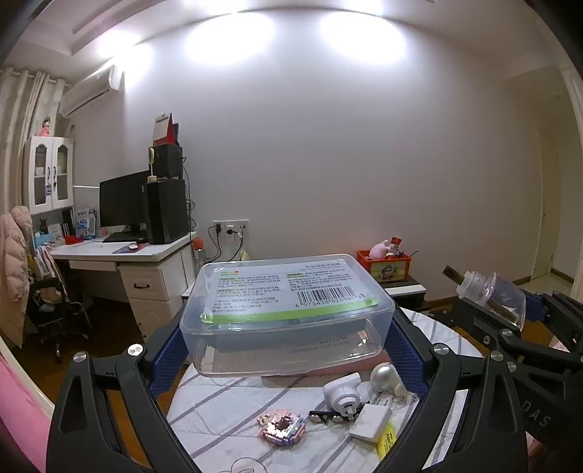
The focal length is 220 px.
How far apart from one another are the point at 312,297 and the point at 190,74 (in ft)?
6.029

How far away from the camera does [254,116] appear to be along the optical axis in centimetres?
131.4

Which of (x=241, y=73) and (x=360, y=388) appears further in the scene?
(x=241, y=73)

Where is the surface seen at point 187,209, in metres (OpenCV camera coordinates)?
(-0.672, -0.204, 1.425)

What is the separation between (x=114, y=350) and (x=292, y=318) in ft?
5.950

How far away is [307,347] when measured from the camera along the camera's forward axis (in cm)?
8.0

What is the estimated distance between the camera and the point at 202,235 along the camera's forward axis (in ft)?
4.870

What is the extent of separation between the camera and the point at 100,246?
1155 mm

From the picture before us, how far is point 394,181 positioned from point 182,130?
152.9 centimetres

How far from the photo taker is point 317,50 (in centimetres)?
118.5

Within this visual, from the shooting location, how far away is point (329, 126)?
1.325 m

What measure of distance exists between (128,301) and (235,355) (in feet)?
7.408

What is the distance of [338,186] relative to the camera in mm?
1419

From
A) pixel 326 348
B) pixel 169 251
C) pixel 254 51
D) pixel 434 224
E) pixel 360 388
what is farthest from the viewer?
pixel 434 224

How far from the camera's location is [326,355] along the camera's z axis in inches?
3.22

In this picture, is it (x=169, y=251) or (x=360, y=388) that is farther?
(x=169, y=251)

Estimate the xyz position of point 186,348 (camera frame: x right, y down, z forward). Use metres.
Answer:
(-0.044, 0.049, 0.084)
